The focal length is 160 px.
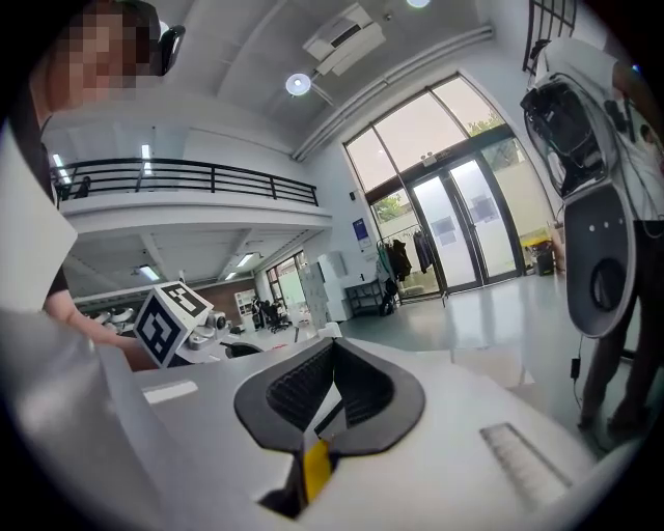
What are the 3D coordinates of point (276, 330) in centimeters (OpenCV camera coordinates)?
(-214.8, 254.2, 530.8)

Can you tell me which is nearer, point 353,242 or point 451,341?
point 451,341

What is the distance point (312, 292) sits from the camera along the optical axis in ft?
14.124

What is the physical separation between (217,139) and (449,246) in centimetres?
561.4

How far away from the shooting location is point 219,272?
5452 millimetres

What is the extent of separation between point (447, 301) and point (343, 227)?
9.191 feet

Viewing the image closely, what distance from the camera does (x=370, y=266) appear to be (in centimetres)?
348.8

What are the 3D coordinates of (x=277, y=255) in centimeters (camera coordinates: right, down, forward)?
(-219.4, -23.2, 579.5)

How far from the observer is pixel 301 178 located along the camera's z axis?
13.546 feet

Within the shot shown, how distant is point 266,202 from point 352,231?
203.3 cm

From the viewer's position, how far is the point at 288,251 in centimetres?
549.5

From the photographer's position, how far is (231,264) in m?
4.418

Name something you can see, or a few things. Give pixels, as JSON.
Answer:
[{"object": "yellow box", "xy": [314, 467]}]

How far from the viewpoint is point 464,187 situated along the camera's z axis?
2318 mm

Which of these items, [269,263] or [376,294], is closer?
[376,294]

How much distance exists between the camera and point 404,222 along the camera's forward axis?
3.204 meters

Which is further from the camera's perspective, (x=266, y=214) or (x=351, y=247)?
(x=351, y=247)

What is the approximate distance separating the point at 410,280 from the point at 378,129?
3864 mm
